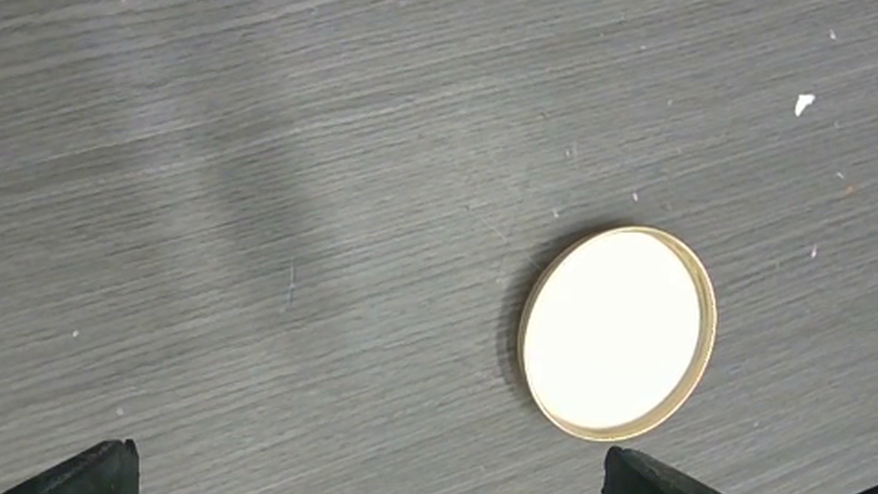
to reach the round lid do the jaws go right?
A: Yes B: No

A

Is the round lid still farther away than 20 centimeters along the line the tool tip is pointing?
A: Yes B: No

B

